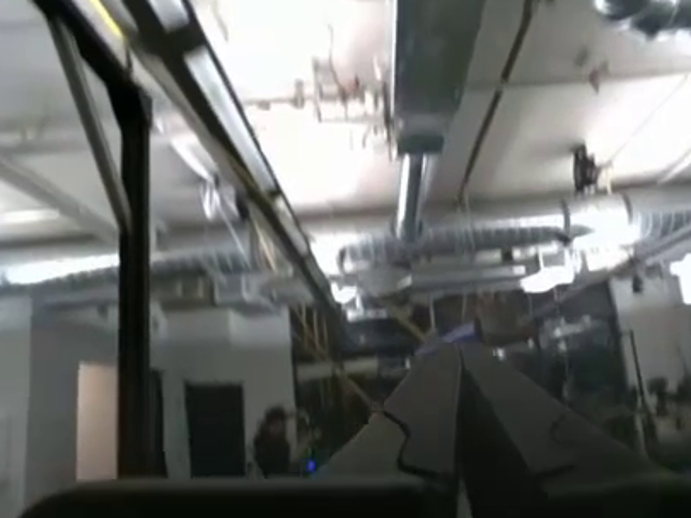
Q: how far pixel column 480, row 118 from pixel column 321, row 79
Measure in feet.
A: 3.7 feet
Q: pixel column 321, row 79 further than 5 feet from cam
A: yes
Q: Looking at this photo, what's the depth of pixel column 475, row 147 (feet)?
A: 12.7 feet
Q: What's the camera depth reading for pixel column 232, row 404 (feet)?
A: 17.2 feet
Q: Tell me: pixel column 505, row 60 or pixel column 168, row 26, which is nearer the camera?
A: pixel column 168, row 26
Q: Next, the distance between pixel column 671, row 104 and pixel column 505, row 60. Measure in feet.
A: 4.1 feet
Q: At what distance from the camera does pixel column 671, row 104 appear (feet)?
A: 11.0 feet
